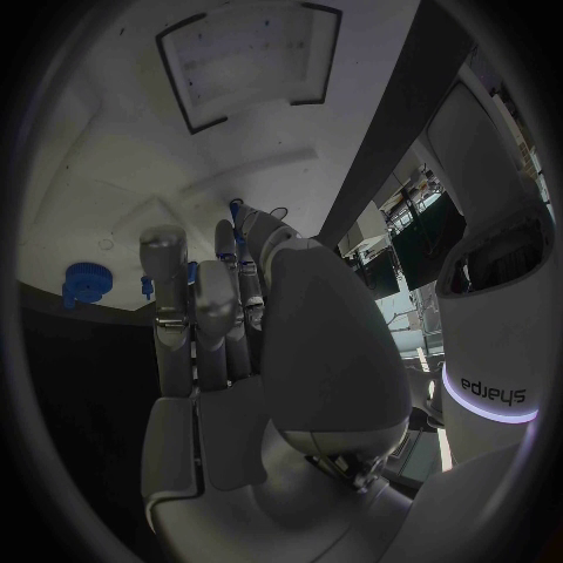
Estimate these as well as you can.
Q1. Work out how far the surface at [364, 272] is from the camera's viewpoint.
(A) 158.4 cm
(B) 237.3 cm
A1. A

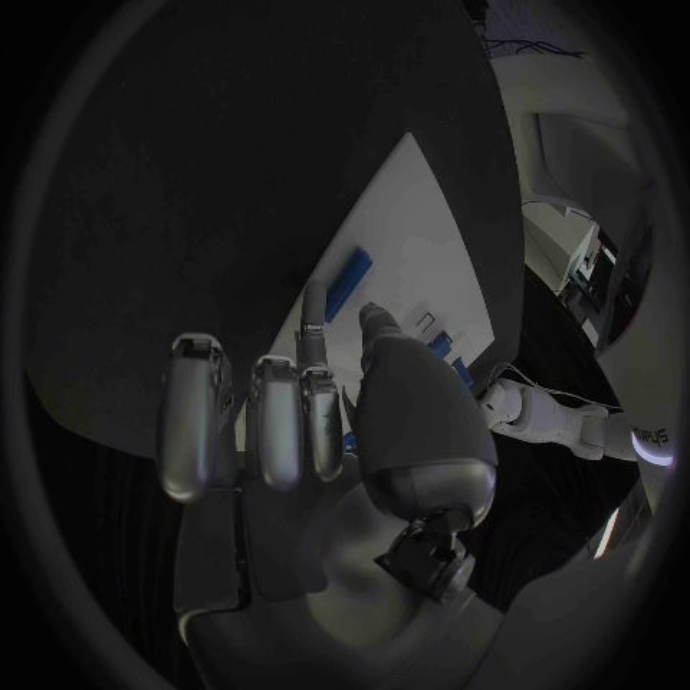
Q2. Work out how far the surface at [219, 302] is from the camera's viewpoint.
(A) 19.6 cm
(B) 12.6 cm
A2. B

